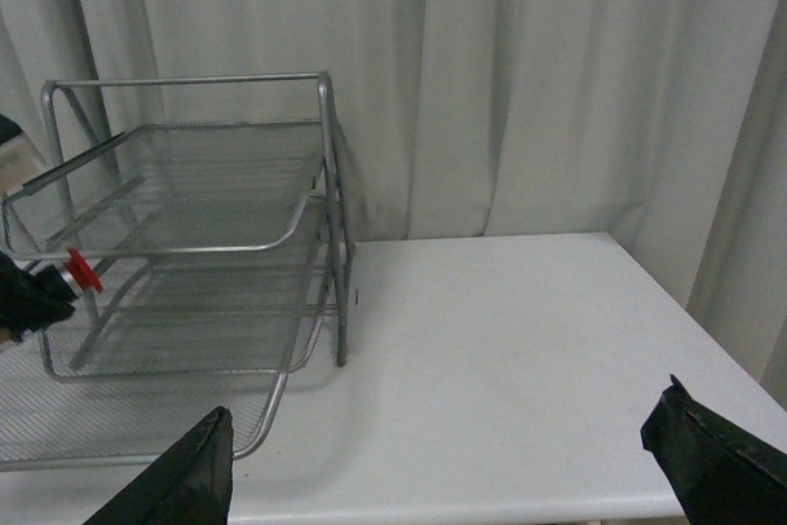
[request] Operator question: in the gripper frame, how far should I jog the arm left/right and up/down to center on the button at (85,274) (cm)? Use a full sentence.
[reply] The sideways and vertical offset from the gripper's axis to the button at (85,274) is 21.5 cm to the left and 9.8 cm down.
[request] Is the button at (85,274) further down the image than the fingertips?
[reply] No.
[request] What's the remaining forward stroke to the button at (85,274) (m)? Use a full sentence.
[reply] Along the gripper's pointing direction, the button at (85,274) lies ahead of the fingertips by 0.240 m.
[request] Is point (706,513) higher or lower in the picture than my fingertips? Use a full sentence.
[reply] Point (706,513) is lower in the picture.
